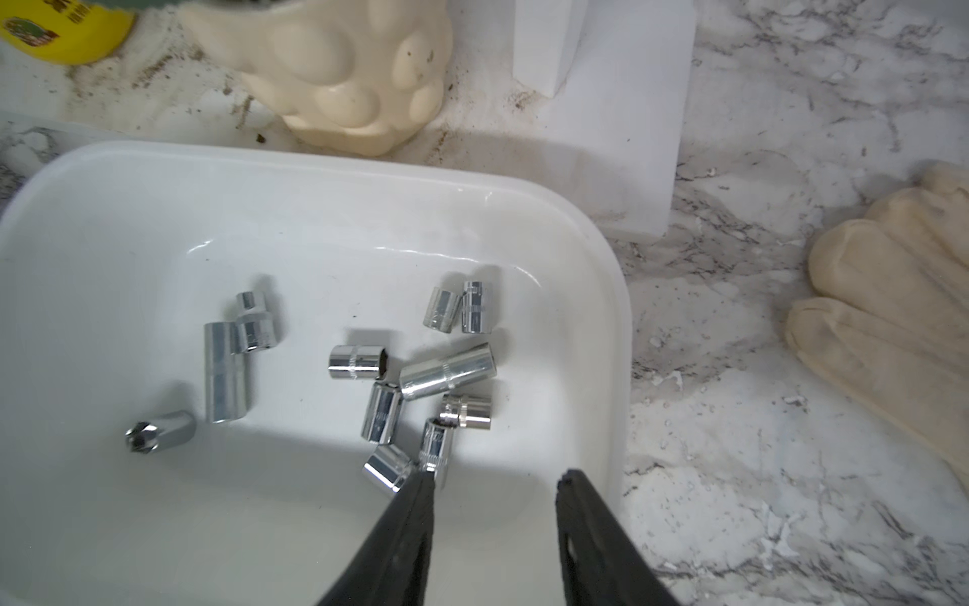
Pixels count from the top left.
Prompt: To grab the short chrome socket located at (355, 360), do I steer left or right?
Response: Left.

Prompt: Fingertips to the long chromed steel socket located at (439, 375), what's the distance, in millimeters?
Response: 79 millimetres.

Prompt: What's the z-distance of the short chrome socket located at (355, 360) from the camera, in millimeters?
Response: 171 millimetres.

